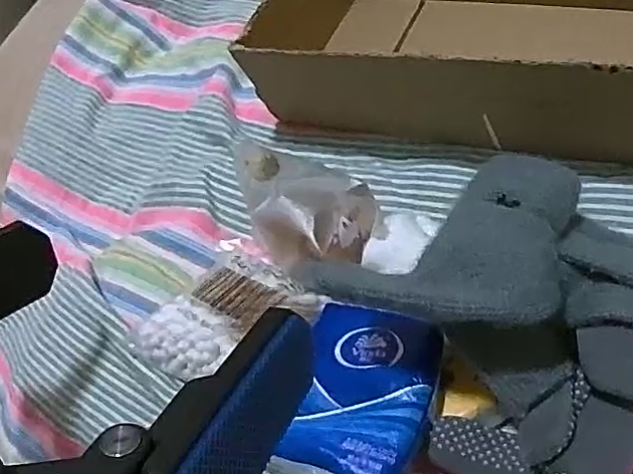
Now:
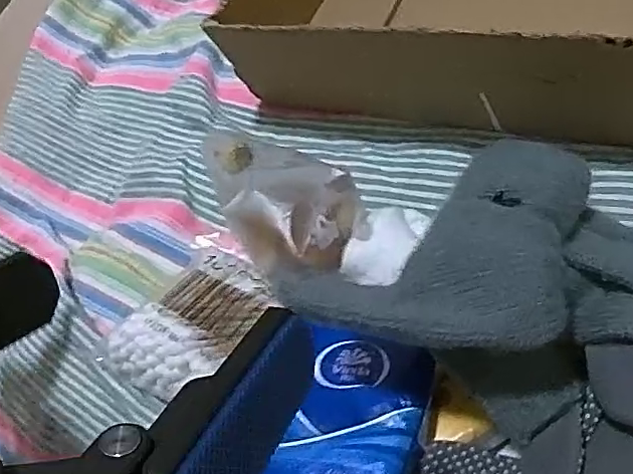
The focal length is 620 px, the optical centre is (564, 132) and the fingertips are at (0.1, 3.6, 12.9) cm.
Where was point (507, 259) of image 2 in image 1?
[509, 250]
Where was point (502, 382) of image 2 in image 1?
[504, 359]
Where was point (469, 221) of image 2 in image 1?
[475, 220]
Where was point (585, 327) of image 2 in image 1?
[575, 313]
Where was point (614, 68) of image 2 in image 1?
[601, 92]
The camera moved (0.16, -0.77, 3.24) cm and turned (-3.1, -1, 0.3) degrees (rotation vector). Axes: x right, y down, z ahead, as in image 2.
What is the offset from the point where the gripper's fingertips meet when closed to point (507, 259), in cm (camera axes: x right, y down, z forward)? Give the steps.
Match in image 1: (509, 250)
Lens distortion: small
With the camera's turn undone = (509, 250) rotated by (3.1, 1, -0.3) degrees = (521, 216)
Parallax in y = 216 − 259 = -43 px
Pixels from centre = 216 − 132 = 84 px
Depth = (focal length × move down − pixels from centre × move ahead) / parallax = (620 × (-0.77) − 84 × 3.24) / (-43) = (-477.4 − 272.16) / (-43) = -749.56 / (-43) = 17.4 cm
Right of the camera = (x − centre x) × depth / focal length = (507 − 564) × 17.4 / 620 = -1.6 cm
Down from the camera = (y − centre y) × depth / focal length = (259 − 132) × 17.4 / 620 = 3.6 cm
From the fingertips = (right, down, depth) − fingertips = (-1.6, 3.6, 17.4) − (0.1, 3.6, 12.9) = (-1.7, 0.0, 4.5) cm
Between the fingers? no
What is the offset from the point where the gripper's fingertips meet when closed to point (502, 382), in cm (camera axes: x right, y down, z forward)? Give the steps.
Match in image 1: (504, 359)
Lens distortion: large, but it has little effect on this depth
With the camera's turn undone = (504, 359) rotated by (3.1, 1, -0.3) degrees = (517, 322)
Parallax in y = 322 − 382 = -60 px
Pixels from centre = 322 − 132 = 190 px
Depth = (focal length × move down − pixels from centre × move ahead) / parallax = (620 × (-0.77) − 190 × 3.24) / (-60) = (-477.4 − 615.6) / (-60) = -1093 / (-60) = 18.2 cm
Right of the camera ≈ -1.9 cm
Down from the camera ≈ 7.8 cm
From the fingertips = (right, down, depth) − fingertips = (-1.9, 7.8, 18.2) − (0.1, 3.6, 12.9) = (-2.0, 4.2, 5.3) cm
Between the fingers? no
